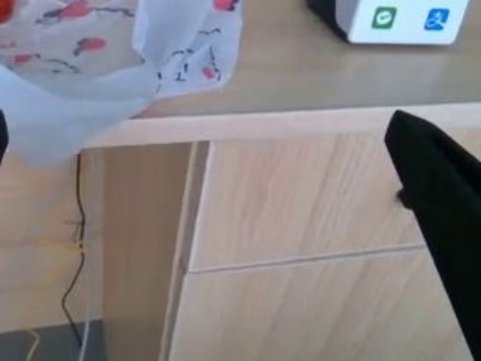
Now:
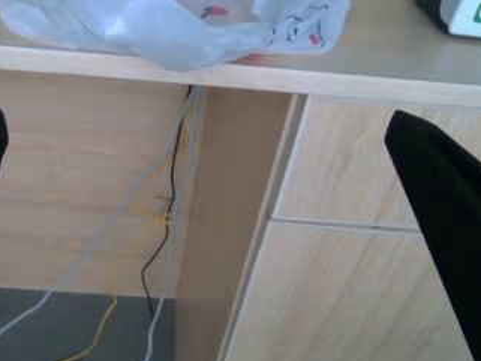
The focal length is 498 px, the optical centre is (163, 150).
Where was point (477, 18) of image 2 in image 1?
[375, 24]
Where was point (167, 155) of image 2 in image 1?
[69, 178]
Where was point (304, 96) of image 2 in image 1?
[206, 142]
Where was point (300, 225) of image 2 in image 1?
[220, 272]
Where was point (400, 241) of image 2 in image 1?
[326, 269]
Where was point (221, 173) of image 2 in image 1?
[127, 203]
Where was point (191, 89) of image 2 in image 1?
hidden
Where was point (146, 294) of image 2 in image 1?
[69, 321]
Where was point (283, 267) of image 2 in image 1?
[208, 315]
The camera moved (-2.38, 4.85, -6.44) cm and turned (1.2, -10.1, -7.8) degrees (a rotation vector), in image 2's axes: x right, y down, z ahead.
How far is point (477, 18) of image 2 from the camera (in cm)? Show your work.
In image 1: (375, 24)
Lens distortion: small
With the camera's turn undone = (375, 24) rotated by (-1.2, 10.1, 7.8) degrees = (503, 62)
Disparity in y = 62 - 18 = 44 px
Pixels from centre = 62 - 150 = -88 px
Depth = (focal length · move down - pixels from centre · move ahead) / disparity = (498 · 4.85 - (-88) · (-6.44)) / 44 = (2415.3 - 566.72) / 44 = 1848.58 / 44 = 42.0 cm
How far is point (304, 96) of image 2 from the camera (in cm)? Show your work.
In image 1: (206, 142)
Lens distortion: small
With the camera's turn undone = (206, 142) rotated by (-1.2, 10.1, 7.8) degrees = (296, 165)
Disparity in y = 165 - 96 = 69 px
Pixels from centre = 165 - 150 = 15 px
Depth = (focal length · move down - pixels from centre · move ahead) / disparity = (498 · 4.85 - 15 · (-6.44)) / 69 = (2415.3 - (-96.6)) / 69 = 2511.9 / 69 = 36.4 cm
